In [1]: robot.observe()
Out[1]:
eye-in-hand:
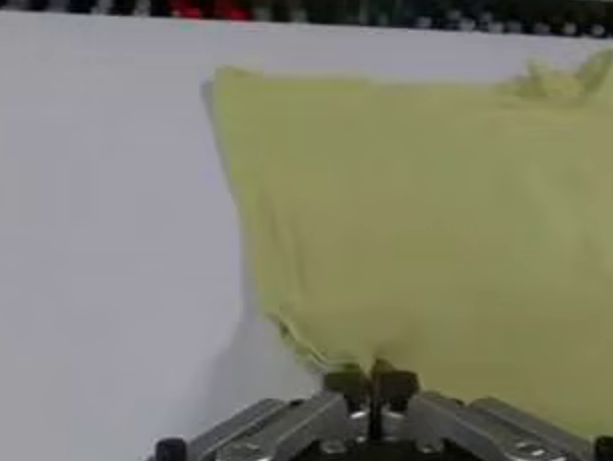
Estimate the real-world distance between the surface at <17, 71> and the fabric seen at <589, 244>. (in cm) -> Approx. 43.2 cm
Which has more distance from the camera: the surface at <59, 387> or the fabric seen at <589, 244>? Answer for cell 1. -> The fabric seen at <589, 244>
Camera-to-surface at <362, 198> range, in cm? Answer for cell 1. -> Approx. 42.9 cm
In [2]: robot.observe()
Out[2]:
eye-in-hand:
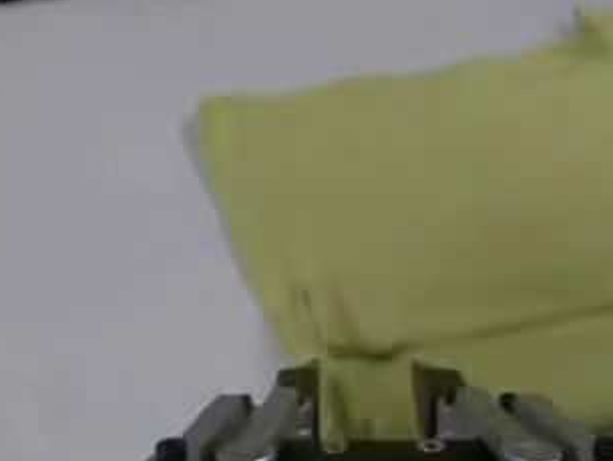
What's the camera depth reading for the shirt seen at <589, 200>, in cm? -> Approx. 35.2 cm
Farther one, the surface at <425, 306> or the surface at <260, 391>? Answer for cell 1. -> The surface at <425, 306>
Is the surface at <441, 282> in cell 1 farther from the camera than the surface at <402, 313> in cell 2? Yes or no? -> Yes
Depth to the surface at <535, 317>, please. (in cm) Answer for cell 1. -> Approx. 35.8 cm
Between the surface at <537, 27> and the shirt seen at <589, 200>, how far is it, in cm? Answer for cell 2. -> Approx. 22.5 cm
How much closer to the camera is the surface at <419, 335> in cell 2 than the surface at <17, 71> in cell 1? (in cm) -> 22.2 cm
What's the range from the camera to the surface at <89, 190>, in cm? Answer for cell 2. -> Approx. 37.7 cm
